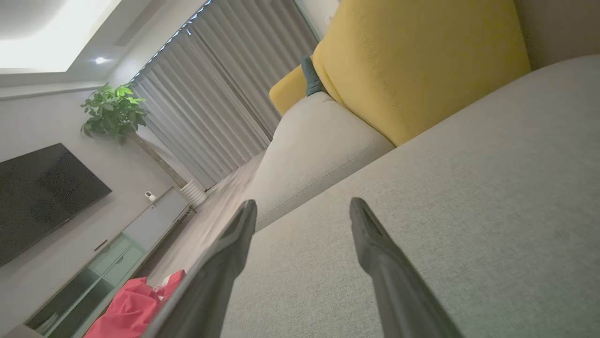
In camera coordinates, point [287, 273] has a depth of 0.32 m.
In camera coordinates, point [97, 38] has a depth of 2.73 m.
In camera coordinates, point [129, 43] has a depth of 3.25 m.
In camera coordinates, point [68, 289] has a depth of 1.75 m.
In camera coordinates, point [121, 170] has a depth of 2.98 m.
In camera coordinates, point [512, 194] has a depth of 0.21 m.
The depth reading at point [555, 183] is 0.19 m.
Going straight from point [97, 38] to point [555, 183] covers 4.16 m.
